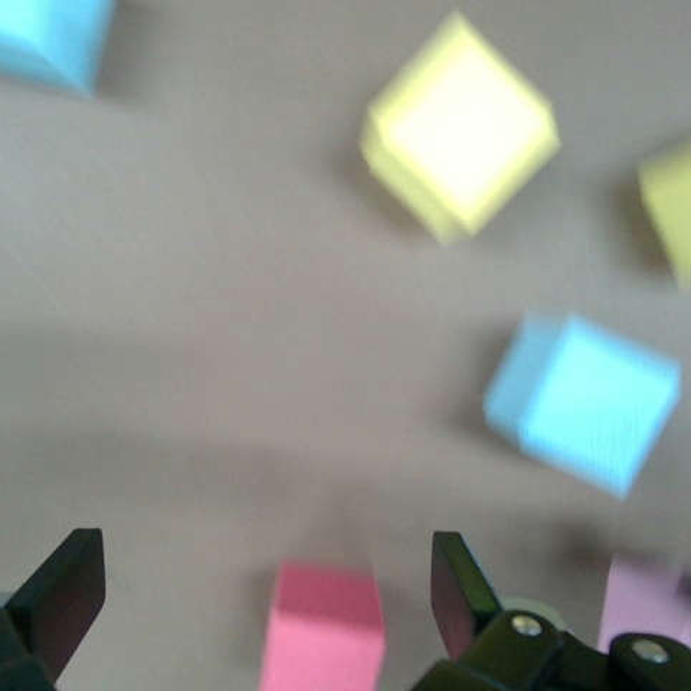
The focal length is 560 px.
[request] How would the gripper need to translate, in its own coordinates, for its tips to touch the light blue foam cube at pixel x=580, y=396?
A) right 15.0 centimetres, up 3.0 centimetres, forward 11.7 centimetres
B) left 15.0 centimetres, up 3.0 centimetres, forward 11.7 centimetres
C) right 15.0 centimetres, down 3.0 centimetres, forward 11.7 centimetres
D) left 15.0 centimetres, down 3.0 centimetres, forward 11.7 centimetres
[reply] A)
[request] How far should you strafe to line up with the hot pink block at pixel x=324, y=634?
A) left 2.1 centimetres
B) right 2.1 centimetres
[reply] B)
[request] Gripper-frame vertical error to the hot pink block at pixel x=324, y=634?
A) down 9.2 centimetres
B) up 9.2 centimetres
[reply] A)
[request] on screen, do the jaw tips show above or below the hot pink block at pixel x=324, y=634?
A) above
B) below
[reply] A)
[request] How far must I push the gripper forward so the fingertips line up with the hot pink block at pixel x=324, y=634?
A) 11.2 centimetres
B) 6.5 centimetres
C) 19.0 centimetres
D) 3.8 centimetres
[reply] A)
